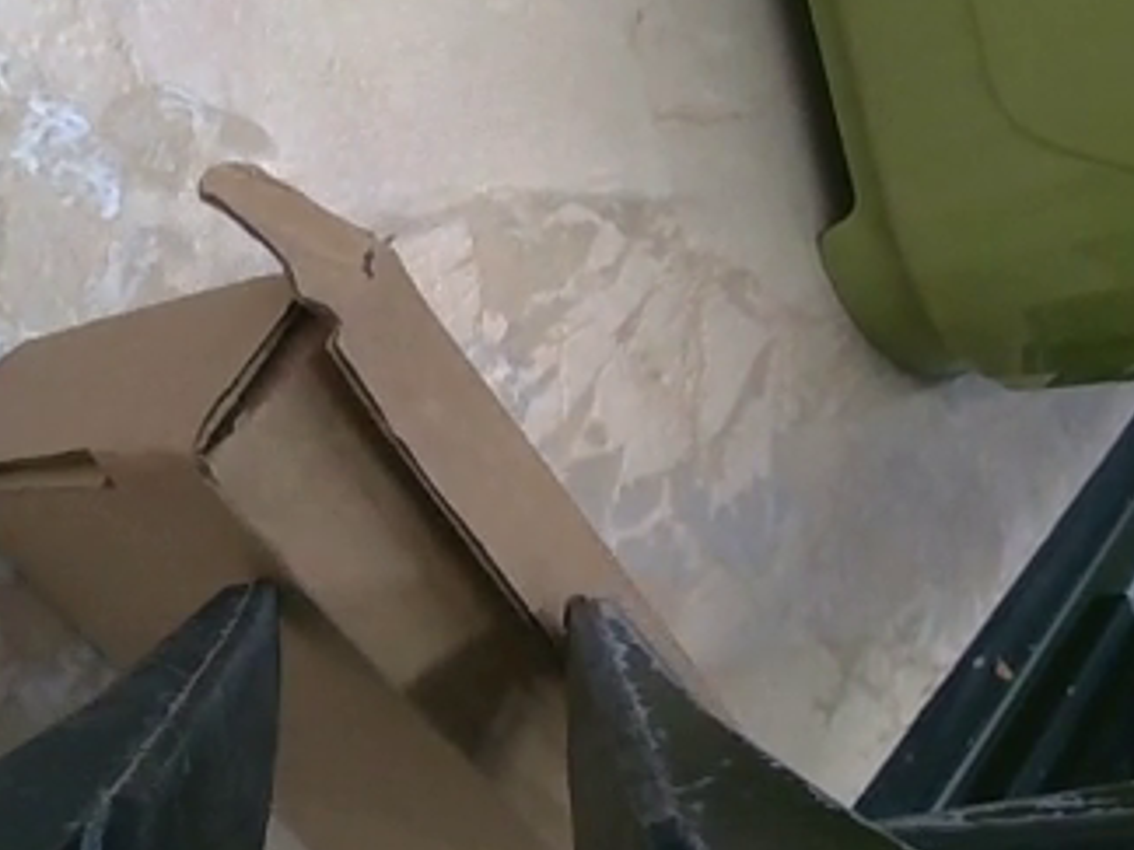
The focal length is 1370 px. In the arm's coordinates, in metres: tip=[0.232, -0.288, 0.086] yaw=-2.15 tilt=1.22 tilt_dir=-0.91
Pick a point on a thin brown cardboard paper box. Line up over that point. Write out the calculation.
Thin brown cardboard paper box: pixel (288, 431)
Where the gripper would land: (419, 624)
Gap right in the image ≈ -0.020 m
Gap up in the image ≈ 0.018 m
Image right, in the arm's axes = (cos(yaw), sin(yaw)) = (cos(-2.15), sin(-2.15)) = (-0.547, -0.837)
Image up, in the arm's axes = (-sin(yaw), cos(yaw)) = (0.837, -0.547)
Move = gap right × image right + gap up × image up = -0.020 × (-0.547, -0.837) + 0.018 × (0.837, -0.547) = (0.026, 0.007) m
Target = tip + move = (0.232, -0.288) + (0.026, 0.007) = (0.258, -0.281) m
Length of the move = √(0.026² + 0.007²) = 0.027 m
Lined up to begin with (within 0.02 m)? 0.027 ≥ 0.02, so no
